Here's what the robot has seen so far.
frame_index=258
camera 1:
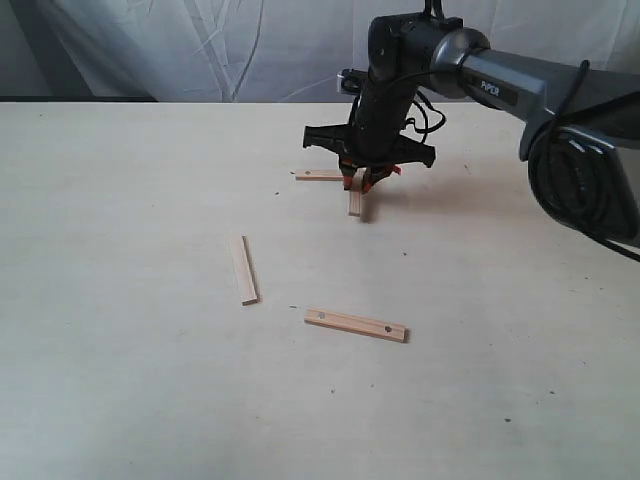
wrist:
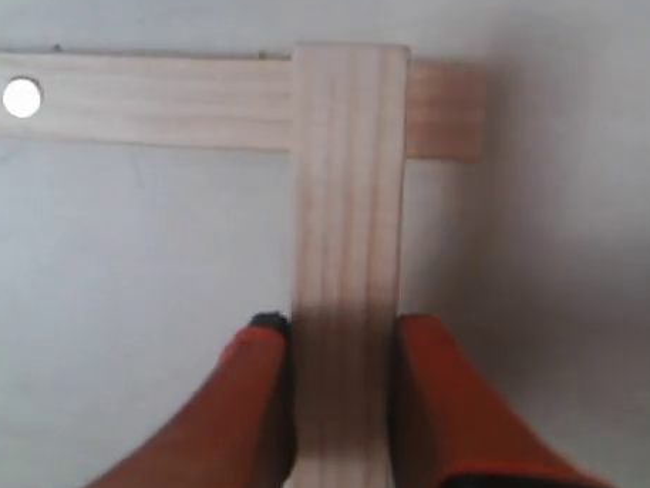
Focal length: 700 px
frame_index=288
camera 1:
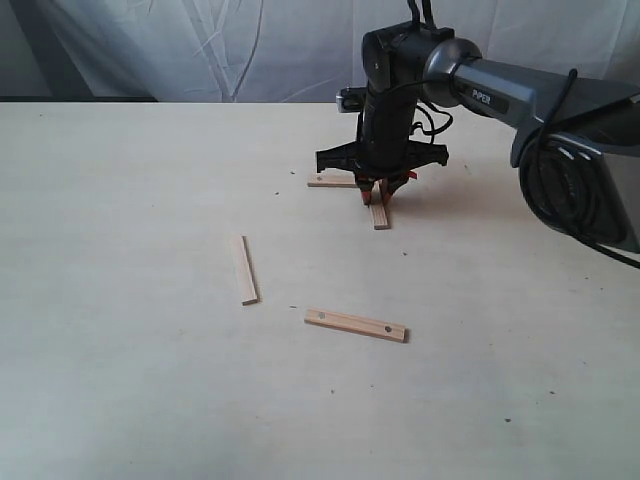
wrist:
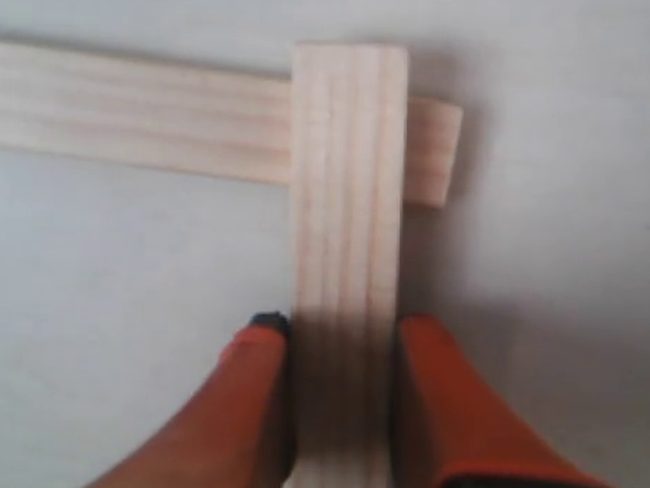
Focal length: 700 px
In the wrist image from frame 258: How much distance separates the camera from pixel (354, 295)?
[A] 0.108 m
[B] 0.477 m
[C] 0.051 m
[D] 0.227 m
[A] 0.108 m
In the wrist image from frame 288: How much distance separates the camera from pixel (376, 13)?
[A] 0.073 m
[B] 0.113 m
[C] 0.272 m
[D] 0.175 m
[B] 0.113 m
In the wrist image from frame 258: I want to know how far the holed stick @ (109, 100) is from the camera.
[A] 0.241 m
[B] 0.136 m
[B] 0.136 m
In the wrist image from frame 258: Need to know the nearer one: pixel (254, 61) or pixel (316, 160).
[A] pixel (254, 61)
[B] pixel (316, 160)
[B] pixel (316, 160)
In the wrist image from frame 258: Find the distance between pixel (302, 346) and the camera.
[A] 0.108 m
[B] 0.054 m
[A] 0.108 m
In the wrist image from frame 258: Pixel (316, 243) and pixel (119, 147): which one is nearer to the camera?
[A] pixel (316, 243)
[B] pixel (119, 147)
[A] pixel (316, 243)
